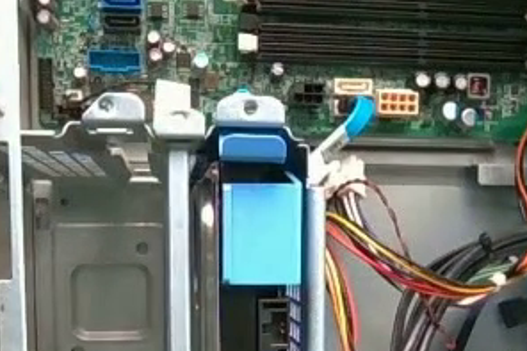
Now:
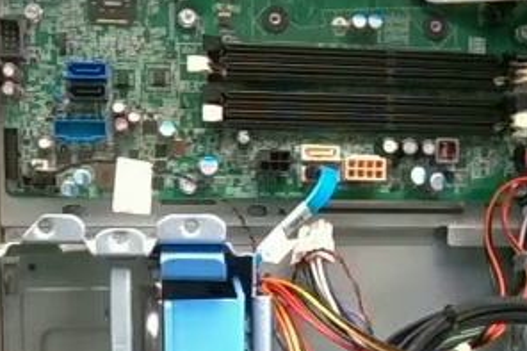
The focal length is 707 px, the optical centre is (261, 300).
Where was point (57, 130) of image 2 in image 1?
[92, 61]
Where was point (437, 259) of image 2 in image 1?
[467, 199]
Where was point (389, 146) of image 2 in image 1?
[421, 81]
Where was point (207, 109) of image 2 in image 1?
[243, 38]
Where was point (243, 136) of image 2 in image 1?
[277, 68]
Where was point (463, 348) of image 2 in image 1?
[498, 278]
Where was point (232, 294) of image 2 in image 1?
[289, 181]
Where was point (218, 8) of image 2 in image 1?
out of view
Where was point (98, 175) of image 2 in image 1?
hidden
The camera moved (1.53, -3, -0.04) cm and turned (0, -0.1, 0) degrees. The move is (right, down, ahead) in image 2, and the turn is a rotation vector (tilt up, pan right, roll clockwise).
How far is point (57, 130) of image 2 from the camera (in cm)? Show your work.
In image 1: (92, 61)
Lens distortion: small
With the camera's turn undone = (92, 61) rotated by (0, 0.1, 0) degrees = (93, 61)
Shift in y = 61 - 130 = -69 px
Pixels from centre = 61 - 300 = -239 px
Depth = (focal length * move down - pixels from centre * move ahead) / shift = (707 * (-3) - (-239) * (-0.04)) / (-69) = (-2121 - 9.56) / (-69) = -2130.56 / (-69) = 30.9 cm
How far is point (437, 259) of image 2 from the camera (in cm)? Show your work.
In image 1: (467, 199)
Lens distortion: small
With the camera's turn undone = (467, 199) rotated by (0, 0.1, 0) degrees = (468, 199)
Shift in y = 199 - 259 = -60 px
Pixels from centre = 199 - 300 = -101 px
Depth = (focal length * move down - pixels from centre * move ahead) / shift = (707 * (-3) - (-101) * (-0.04)) / (-60) = (-2121 - 4.04) / (-60) = -2125.04 / (-60) = 35.4 cm
